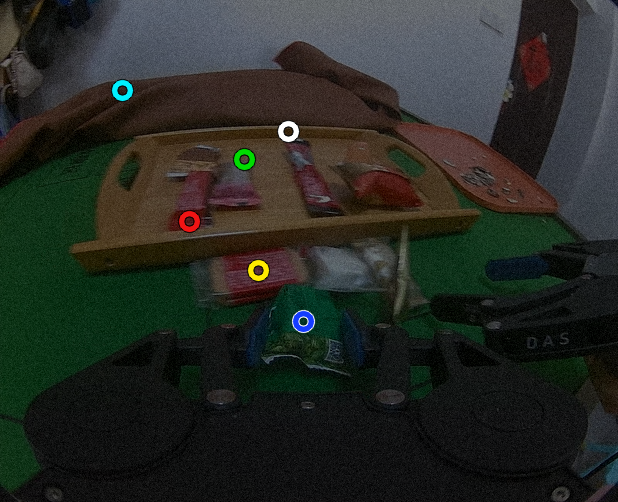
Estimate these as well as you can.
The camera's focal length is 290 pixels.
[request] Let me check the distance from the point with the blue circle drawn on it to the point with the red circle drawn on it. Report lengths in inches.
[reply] About 5.2 in
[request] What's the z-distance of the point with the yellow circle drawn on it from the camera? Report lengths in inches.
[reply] About 7.5 in
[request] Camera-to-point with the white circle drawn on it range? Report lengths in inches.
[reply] About 16.2 in
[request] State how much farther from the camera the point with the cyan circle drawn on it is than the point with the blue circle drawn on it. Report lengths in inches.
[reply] About 8.8 in
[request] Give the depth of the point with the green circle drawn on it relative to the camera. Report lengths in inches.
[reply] About 13.3 in
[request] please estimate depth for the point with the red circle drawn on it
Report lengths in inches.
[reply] About 8.6 in
